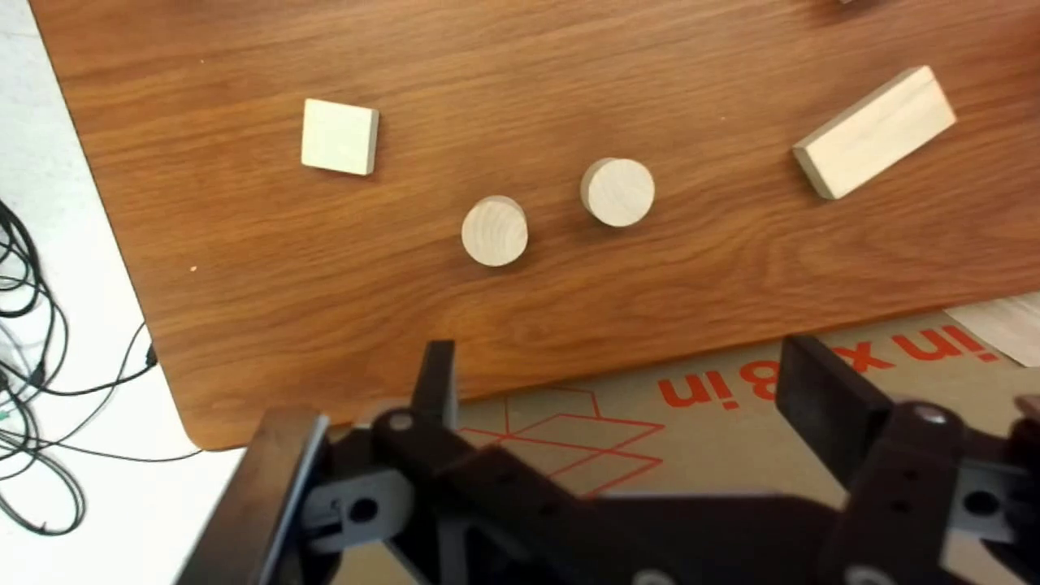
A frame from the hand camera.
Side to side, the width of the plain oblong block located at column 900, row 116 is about 3.1 centimeters.
